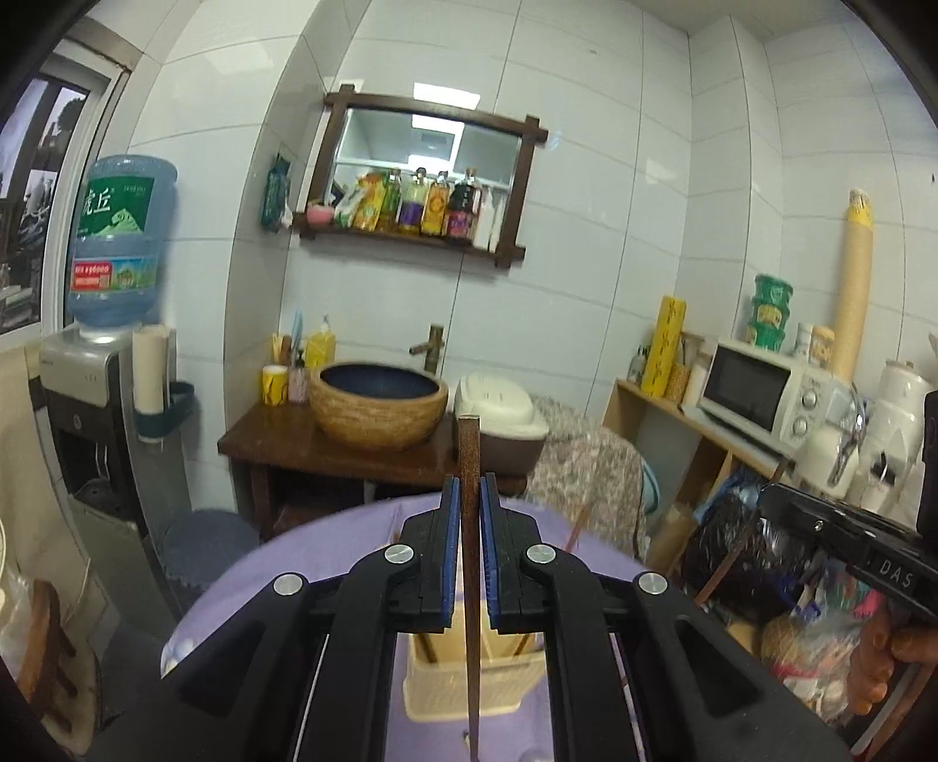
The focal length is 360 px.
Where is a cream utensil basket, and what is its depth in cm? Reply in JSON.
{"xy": [442, 690], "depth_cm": 24.3}
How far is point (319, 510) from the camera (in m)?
0.972
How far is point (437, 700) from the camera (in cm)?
25.3
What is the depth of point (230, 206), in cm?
61.7
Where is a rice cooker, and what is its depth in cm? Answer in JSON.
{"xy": [498, 417], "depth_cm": 79.3}
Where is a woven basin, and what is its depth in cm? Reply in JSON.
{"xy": [378, 405], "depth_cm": 79.5}
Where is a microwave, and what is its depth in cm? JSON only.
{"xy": [756, 393], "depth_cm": 78.6}
